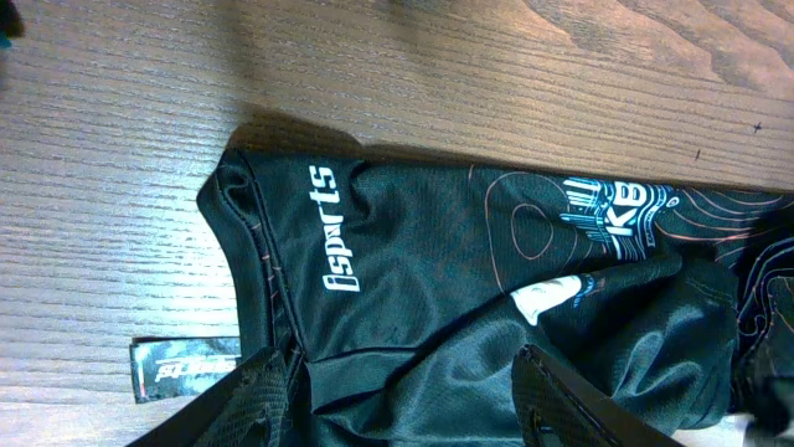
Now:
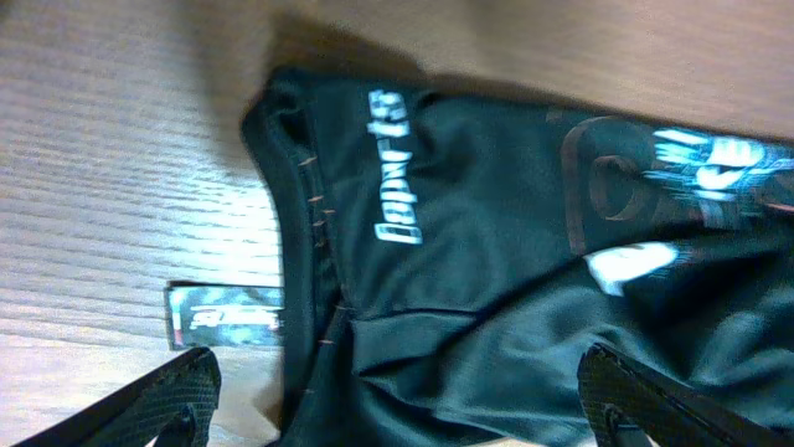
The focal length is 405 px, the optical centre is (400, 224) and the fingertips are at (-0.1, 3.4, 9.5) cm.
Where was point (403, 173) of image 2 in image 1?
[339, 232]
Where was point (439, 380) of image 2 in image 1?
[391, 413]
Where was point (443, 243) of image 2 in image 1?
[382, 289]
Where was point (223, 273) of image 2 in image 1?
[185, 327]
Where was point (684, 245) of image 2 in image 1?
[596, 276]
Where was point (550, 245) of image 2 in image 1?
[478, 284]
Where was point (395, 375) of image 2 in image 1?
[349, 411]
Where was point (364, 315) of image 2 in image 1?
[317, 358]
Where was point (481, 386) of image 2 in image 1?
[430, 415]
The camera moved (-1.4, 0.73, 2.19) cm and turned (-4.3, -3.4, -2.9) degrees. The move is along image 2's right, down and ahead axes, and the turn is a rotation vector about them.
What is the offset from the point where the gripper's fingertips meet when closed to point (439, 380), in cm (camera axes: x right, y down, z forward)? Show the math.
Same point in image 1: (391, 413)
Lens distortion: small
Without the rotation = (391, 413) rotated by (4.3, 3.4, 2.9) degrees = (406, 377)
Shift in x = 406 - 439 = -33 px
Pixels from centre = 406 - 400 = 6 px
Depth = (focal length * move right - pixels from centre * move ahead) / shift = (405 * (-1.4) - 6 * 2.19) / (-33) = (-567 - 13.14) / (-33) = -580.14 / (-33) = 17.6 cm
Right of the camera = (x - centre x) * depth / focal length = (439 - 400) * 17.6 / 405 = 1.7 cm
Down from the camera = (y - centre y) * depth / focal length = (380 - 224) * 17.6 / 405 = 6.8 cm
Offset = (right, down, depth) - fingertips = (1.7, 6.8, 17.6) - (-0.1, 3.4, 9.5) = (1.8, 3.4, 8.1) cm
Between the fingers? no
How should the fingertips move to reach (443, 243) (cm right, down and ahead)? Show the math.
Same point in image 1: (382, 289)
Lens distortion: small
Without the rotation = (382, 289) rotated by (4.3, 3.4, 2.9) degrees = (404, 258)
Shift in x = 404 - 443 = -39 px
Pixels from centre = 404 - 400 = 4 px
Depth = (focal length * move right - pixels from centre * move ahead) / shift = (405 * (-1.4) - 4 * 2.19) / (-39) = (-567 - 8.76) / (-39) = -575.76 / (-39) = 14.8 cm
Right of the camera = (x - centre x) * depth / focal length = (443 - 400) * 14.8 / 405 = 1.6 cm
Down from the camera = (y - centre y) * depth / focal length = (243 - 224) * 14.8 / 405 = 0.7 cm
Offset = (right, down, depth) - fingertips = (1.6, 0.7, 14.8) - (-0.1, 3.4, 9.5) = (1.7, -2.7, 5.3) cm
Between the fingers? no
